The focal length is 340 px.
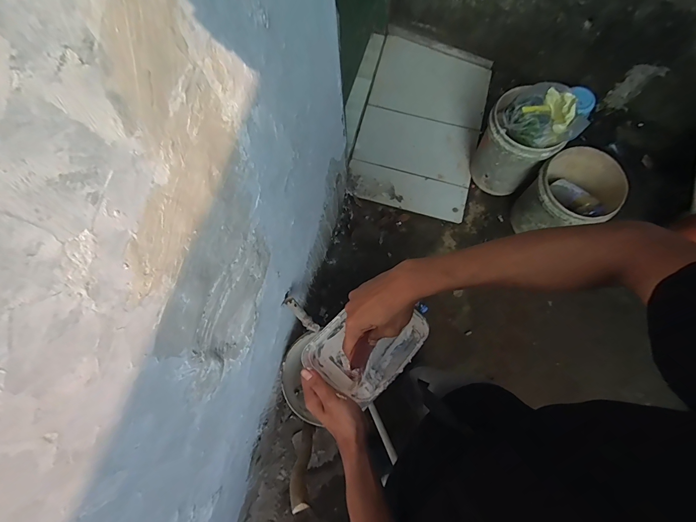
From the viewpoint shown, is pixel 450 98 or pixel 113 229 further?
pixel 450 98

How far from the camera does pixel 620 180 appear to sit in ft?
4.379

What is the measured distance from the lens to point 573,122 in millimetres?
1253

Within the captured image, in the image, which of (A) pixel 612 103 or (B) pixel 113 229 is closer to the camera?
(B) pixel 113 229

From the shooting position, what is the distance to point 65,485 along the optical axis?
0.347 m

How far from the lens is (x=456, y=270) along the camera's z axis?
371 millimetres

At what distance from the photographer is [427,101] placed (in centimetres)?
213.9

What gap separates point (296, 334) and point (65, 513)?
0.921 metres

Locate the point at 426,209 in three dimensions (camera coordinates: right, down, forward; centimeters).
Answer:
(40.8, -26.3, 172.1)

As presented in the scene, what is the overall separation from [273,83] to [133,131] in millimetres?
333

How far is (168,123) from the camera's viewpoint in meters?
0.367

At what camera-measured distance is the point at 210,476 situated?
2.520 feet

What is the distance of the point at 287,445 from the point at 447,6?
2.308 metres

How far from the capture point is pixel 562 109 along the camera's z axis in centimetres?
125.0

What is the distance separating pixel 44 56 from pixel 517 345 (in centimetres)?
172.3

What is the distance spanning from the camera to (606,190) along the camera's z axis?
1431mm

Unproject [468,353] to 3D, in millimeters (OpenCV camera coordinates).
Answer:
(590, 452, 1613)

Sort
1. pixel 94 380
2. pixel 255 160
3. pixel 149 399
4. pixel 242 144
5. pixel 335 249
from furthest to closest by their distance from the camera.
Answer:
1. pixel 335 249
2. pixel 255 160
3. pixel 242 144
4. pixel 149 399
5. pixel 94 380

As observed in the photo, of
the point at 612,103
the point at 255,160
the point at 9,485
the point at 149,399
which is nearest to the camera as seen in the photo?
the point at 9,485

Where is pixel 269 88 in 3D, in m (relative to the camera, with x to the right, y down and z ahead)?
(-0.132, -0.291, 0.580)

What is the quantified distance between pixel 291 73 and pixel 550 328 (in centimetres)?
142.2

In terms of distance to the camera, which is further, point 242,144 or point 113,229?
point 242,144

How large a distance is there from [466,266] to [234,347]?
0.547m
